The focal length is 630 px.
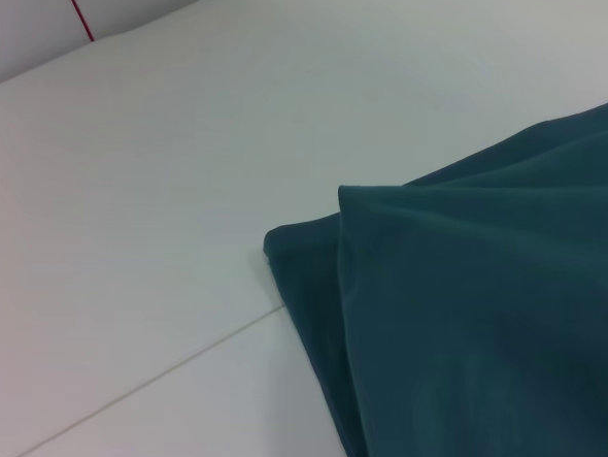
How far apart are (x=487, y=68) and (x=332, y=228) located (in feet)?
0.630

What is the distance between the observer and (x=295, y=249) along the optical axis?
13.87 inches

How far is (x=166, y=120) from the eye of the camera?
21.41 inches

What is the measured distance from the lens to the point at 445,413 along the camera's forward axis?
25.1 cm

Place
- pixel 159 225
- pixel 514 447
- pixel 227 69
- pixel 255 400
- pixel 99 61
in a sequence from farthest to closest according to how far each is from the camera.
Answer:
pixel 99 61, pixel 227 69, pixel 159 225, pixel 255 400, pixel 514 447

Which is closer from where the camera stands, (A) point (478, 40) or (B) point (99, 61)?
(A) point (478, 40)

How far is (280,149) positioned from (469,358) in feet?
0.760

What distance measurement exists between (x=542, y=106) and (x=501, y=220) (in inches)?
4.54

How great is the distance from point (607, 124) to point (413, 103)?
129 mm

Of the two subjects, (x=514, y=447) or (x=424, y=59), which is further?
(x=424, y=59)

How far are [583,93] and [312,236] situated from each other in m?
0.197

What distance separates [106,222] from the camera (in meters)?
0.439

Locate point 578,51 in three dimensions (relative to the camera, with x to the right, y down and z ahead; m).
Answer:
(0.189, -0.123, 0.444)

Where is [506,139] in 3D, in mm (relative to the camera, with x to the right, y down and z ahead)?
(121, -53, 383)

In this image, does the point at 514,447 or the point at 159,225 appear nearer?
the point at 514,447

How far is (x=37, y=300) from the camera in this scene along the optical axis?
15.29 inches

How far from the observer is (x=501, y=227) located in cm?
32.4

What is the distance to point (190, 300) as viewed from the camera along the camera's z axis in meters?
0.349

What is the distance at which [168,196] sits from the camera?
1.454 feet

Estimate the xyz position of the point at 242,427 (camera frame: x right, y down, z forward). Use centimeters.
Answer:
(-2.7, 8.7, 27.3)

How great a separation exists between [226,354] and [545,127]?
0.231 meters

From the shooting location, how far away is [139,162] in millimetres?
497

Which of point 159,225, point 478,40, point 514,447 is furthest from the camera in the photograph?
point 478,40
